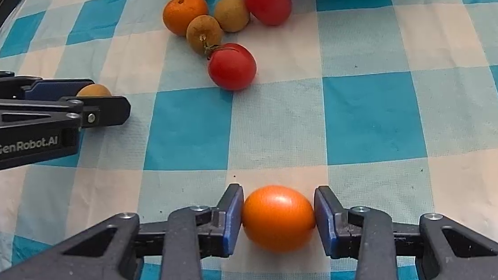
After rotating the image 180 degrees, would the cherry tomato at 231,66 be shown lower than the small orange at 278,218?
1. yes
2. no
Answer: 1.
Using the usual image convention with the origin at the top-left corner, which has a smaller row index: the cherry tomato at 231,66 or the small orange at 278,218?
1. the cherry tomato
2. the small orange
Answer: 1.
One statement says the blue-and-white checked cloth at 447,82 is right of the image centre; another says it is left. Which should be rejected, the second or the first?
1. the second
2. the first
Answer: 1.
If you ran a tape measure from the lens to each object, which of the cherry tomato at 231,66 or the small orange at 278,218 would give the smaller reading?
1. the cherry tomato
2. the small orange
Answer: 2.
